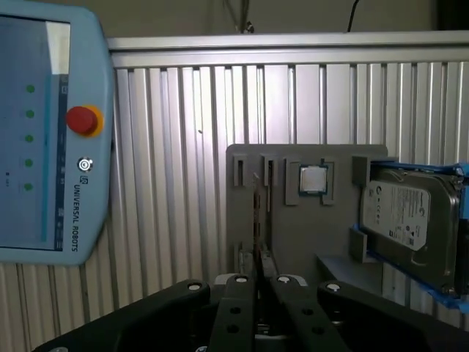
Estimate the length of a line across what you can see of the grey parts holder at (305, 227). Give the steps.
True span ≈ 17.4 cm
Edge pixels: (307, 144), (307, 279)
Span in the image = 279 − 144 = 135 px
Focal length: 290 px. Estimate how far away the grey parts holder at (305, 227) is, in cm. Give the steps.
Depth = focal length × true span ÷ span in the image = 290 × 17.4 ÷ 135 = 37.4 cm
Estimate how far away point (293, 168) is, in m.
0.353
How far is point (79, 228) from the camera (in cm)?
33.3
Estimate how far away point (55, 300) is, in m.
0.377
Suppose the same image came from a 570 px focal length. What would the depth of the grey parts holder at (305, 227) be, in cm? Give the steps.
Depth = focal length × true span ÷ span in the image = 570 × 17.4 ÷ 135 = 73.5 cm
